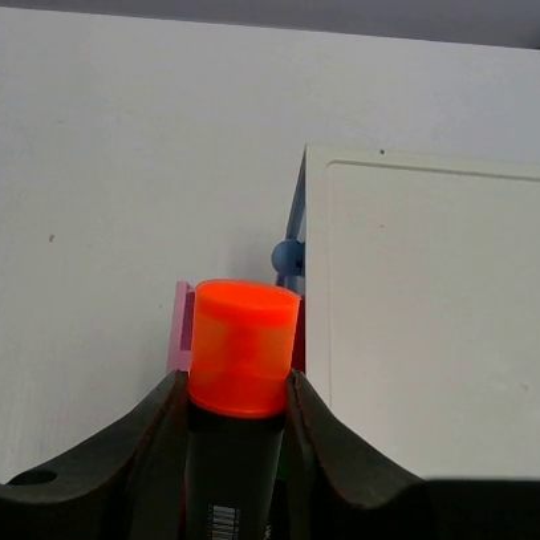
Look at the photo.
- Figure out whether the white-topped box at (484, 320) or the orange cap at (240, 344) is nearer the camera.
= orange cap
- How far is the blue knob at (289, 255) from me, looking through this camera (cm)? Roughly is fine. Just the number.
= 26
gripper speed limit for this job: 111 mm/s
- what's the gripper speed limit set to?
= 111 mm/s
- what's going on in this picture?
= a black gripper is holding a dark container with a bright orange cap over a pale surface, next to a white-topped box with a round blue knob on its side.
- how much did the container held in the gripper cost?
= i can't tell its price from a photo.
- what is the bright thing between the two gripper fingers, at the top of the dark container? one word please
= cap
